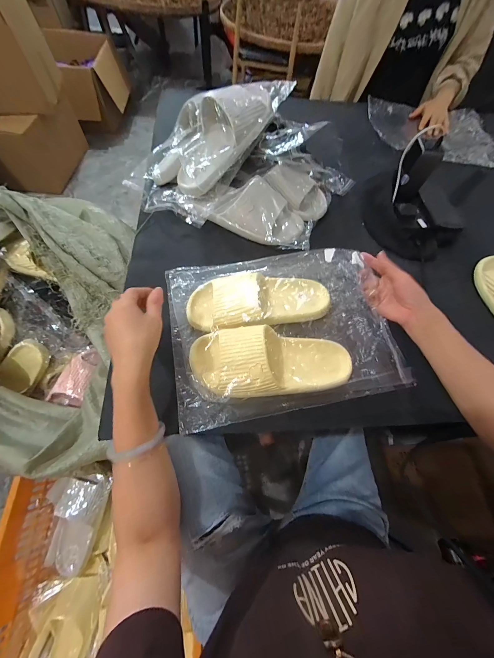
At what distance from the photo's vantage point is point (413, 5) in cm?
75.8

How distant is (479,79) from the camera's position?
128.7cm

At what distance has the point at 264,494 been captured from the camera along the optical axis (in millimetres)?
1016

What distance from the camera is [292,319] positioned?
1.238ft

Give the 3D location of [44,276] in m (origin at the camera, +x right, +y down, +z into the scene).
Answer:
(-0.461, -0.120, 0.564)

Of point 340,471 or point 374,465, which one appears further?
point 374,465

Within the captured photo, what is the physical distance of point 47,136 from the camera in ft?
5.564

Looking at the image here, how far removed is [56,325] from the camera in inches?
24.46

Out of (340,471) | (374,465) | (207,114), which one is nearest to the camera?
(207,114)

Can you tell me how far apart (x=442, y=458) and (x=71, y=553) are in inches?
45.83

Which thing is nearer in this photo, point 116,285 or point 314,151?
point 116,285

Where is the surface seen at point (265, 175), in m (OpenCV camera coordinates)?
(0.039, -0.329, 0.529)

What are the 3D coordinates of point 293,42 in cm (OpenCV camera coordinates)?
(34.9, -212.6, 183.8)

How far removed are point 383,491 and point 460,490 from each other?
0.461 m

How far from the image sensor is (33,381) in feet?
2.088

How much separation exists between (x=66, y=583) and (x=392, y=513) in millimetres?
1226

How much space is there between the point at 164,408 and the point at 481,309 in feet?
2.098

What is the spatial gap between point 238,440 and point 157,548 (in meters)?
0.851

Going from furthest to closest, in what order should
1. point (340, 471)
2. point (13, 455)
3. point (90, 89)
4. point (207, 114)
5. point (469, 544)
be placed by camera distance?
1. point (90, 89)
2. point (469, 544)
3. point (340, 471)
4. point (207, 114)
5. point (13, 455)

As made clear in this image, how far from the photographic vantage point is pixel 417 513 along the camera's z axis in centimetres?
91.6

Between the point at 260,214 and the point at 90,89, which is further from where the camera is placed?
the point at 90,89

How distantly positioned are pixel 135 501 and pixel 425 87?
148.1 cm

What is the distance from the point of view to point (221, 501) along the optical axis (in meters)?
0.351
